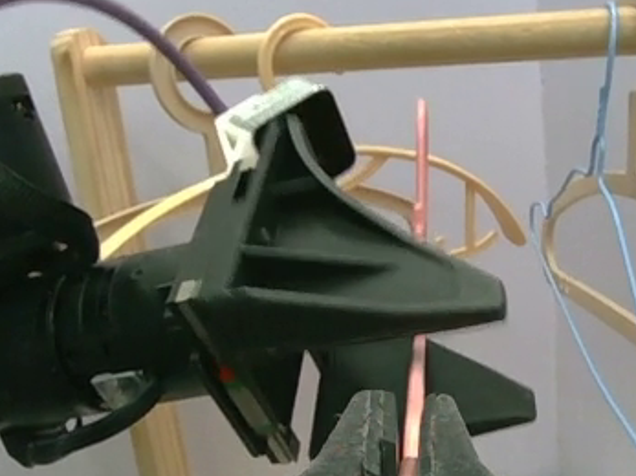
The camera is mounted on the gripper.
Prompt: Range to the spot at pixel (90, 185)?
A) 61.3 cm
B) 28.7 cm
Response: A

Prompt: Of the spot at pixel (440, 107) and the spot at pixel (272, 346), which is a longer way from the camera?
A) the spot at pixel (440, 107)
B) the spot at pixel (272, 346)
Response: A

Prompt: Please compute the straight-line distance between the spot at pixel (90, 185) and the spot at pixel (153, 70).
A) 10.4 cm
B) 22.3 cm
Response: A

